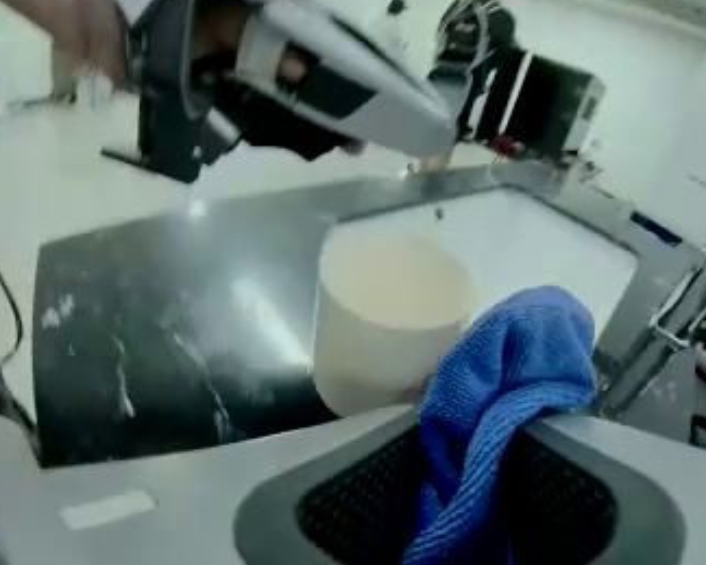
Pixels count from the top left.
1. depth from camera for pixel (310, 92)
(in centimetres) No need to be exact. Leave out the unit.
12
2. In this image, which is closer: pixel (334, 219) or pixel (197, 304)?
pixel (197, 304)
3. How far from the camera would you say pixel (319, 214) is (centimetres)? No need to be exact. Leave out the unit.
39
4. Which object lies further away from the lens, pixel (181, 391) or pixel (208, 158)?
pixel (181, 391)
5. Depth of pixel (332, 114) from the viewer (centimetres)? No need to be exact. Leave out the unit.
13
